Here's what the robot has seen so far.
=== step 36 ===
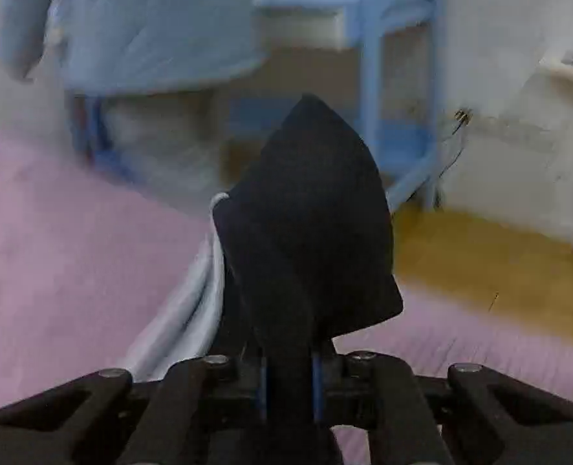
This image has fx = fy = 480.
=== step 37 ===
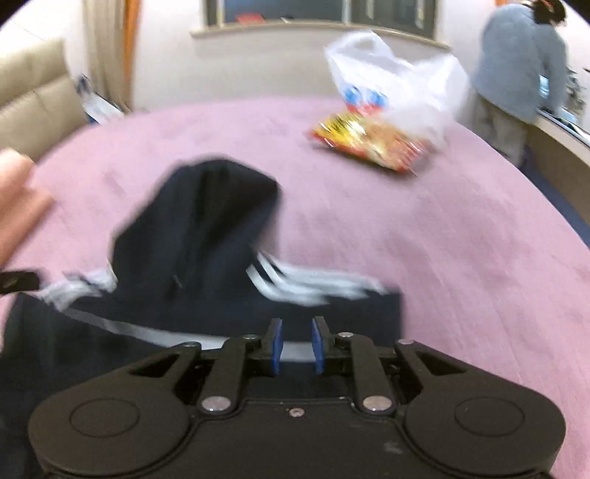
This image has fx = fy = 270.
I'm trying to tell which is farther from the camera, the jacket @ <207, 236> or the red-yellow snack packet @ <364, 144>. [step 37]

the red-yellow snack packet

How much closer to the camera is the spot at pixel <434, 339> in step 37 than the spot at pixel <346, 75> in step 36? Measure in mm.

1337 mm

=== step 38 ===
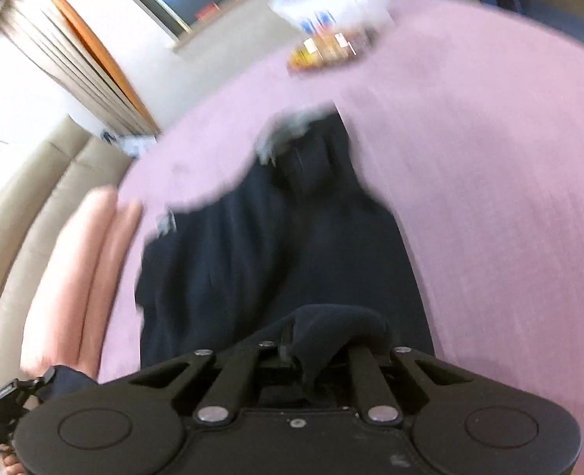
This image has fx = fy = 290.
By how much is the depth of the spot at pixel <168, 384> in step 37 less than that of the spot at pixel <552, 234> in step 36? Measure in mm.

1301 mm

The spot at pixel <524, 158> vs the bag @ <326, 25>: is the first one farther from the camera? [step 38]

nope

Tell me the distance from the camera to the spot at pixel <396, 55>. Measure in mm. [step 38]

544 mm

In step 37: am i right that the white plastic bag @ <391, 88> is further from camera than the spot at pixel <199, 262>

yep

